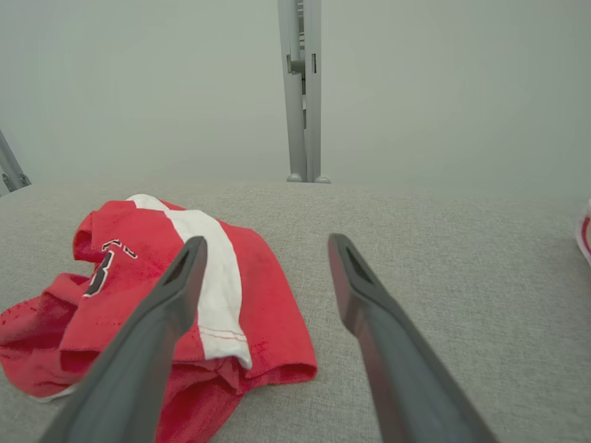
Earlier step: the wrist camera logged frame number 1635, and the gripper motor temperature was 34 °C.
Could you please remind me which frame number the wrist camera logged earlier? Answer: The wrist camera logged frame number 1635.
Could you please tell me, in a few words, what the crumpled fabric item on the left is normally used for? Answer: Wearing as clothing
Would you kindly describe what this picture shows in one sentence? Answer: A crumpled red and white piece of clothing lies on a grey surface in front of a pale wall, with two dark gripper fingers in the foreground and part of a red and white object at the right edge.
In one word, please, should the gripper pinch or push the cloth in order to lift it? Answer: Pinch
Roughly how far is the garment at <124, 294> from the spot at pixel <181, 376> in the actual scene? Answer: About 5.4cm
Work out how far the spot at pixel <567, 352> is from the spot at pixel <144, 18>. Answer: About 85.2cm
